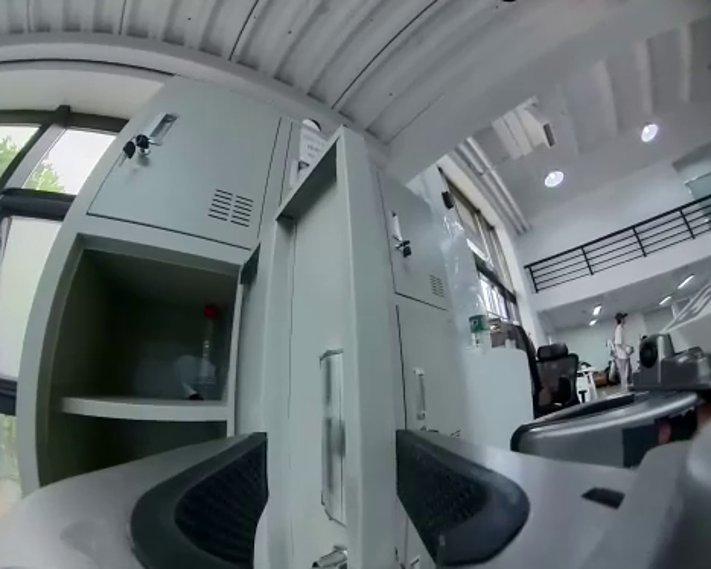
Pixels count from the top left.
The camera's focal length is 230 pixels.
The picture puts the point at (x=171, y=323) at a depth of 0.4 meters.
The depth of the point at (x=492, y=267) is 3.7 meters.
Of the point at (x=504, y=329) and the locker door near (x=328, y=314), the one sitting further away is the point at (x=504, y=329).
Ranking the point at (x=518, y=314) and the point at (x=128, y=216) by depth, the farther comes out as the point at (x=518, y=314).
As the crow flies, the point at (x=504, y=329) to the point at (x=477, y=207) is 3.5 meters.
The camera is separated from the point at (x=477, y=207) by 4.6 meters.
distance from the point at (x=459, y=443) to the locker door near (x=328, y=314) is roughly 0.1 meters
